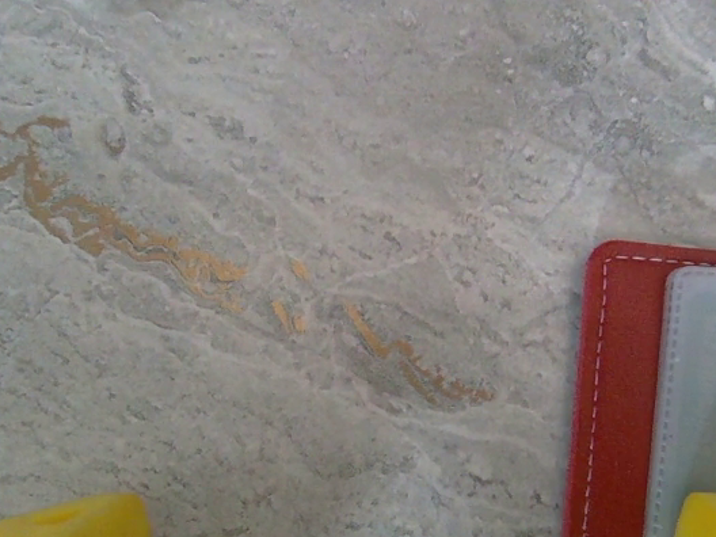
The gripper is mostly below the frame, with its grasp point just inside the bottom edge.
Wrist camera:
Seen from the gripper's frame, the fingertips reach the red card holder at (628, 273) by moving 42mm right, 37mm up and 28mm forward.
